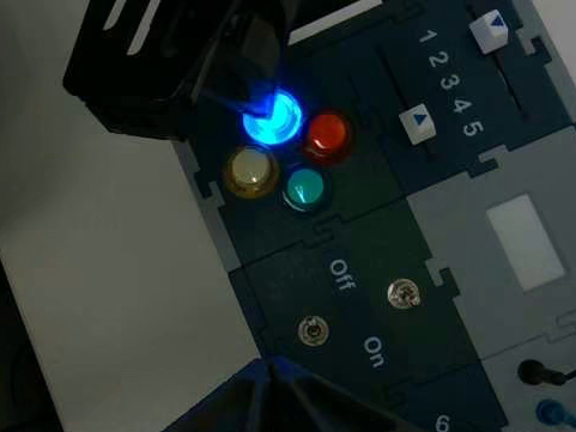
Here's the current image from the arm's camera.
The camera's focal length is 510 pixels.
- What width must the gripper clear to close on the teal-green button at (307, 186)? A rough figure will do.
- 2 cm
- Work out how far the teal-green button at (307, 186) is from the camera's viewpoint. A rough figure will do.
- 28 cm
